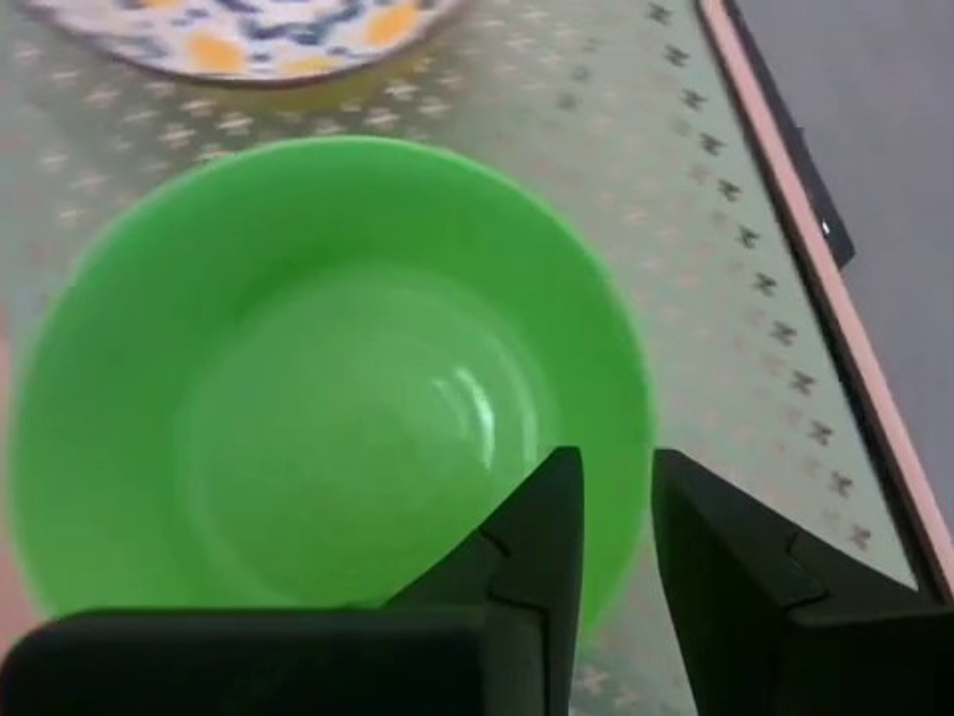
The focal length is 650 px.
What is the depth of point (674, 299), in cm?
19.1
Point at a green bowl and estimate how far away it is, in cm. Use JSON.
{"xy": [338, 337], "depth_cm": 15.2}
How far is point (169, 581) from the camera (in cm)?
12.7
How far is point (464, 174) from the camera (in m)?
0.13
